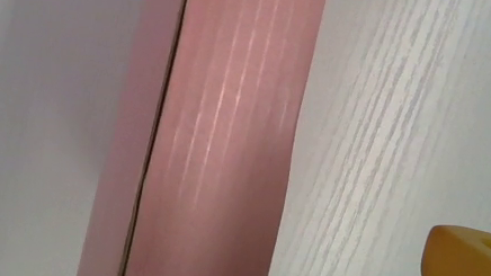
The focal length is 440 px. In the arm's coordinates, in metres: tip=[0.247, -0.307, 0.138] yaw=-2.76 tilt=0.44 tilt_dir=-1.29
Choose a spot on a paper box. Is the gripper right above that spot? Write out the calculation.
Paper box: pixel (238, 92)
Going straight down, the gripper lands at: (210, 246)
Error right in the picture ≈ 0.005 m
Error up in the picture ≈ 0.032 m
Picture right, in the arm's axes = (cos(yaw), sin(yaw)) = (cos(-2.76), sin(-2.76)) = (-0.928, -0.372)
Picture up, in the arm's axes = (-sin(yaw), cos(yaw)) = (0.372, -0.928)
Move = error right × picture right + error up × picture up = 0.005 × (-0.928, -0.372) + 0.032 × (0.372, -0.928) = (0.007, -0.032) m
Target = tip + move = (0.247, -0.307) + (0.007, -0.032) = (0.254, -0.339) m
Distance to move = √(0.007² + (-0.032)²) = 0.033 m
Lined up (within 0.02 m)? 0.033 ≥ 0.02, so no
